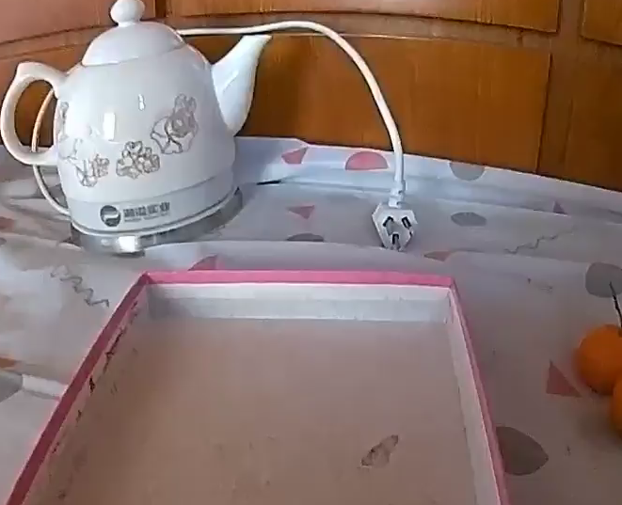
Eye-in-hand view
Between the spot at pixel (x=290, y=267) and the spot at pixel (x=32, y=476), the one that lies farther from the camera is the spot at pixel (x=290, y=267).
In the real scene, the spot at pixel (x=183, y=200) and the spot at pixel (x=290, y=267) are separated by 5 in, point to point.
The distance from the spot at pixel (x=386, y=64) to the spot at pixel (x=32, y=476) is 18 in.
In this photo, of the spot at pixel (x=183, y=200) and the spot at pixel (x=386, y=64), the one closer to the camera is the spot at pixel (x=183, y=200).
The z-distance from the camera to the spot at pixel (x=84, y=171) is 17 in.
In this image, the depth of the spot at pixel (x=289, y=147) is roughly 21 in.
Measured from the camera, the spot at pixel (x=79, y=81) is 16 in away.
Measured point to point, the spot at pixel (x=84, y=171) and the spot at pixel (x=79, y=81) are 3 in apart.
